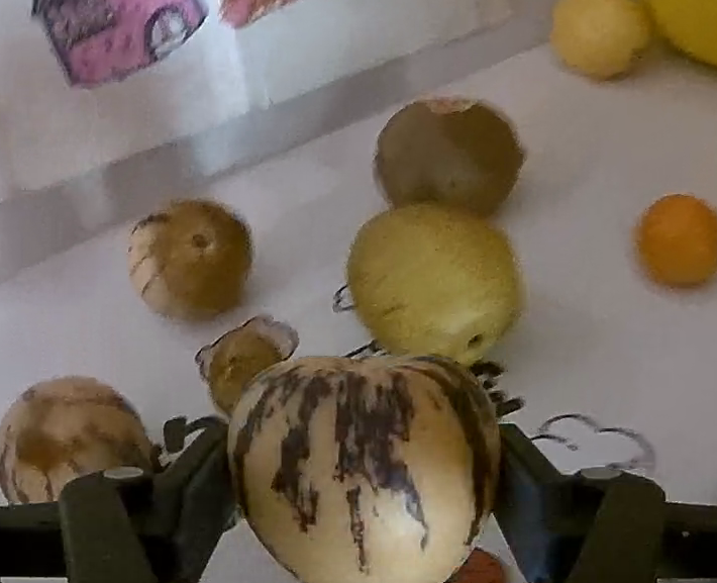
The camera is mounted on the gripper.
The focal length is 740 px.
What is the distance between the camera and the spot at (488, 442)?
123 mm.
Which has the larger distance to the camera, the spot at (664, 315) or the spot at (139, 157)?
The spot at (139, 157).
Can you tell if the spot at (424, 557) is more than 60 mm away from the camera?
Yes.
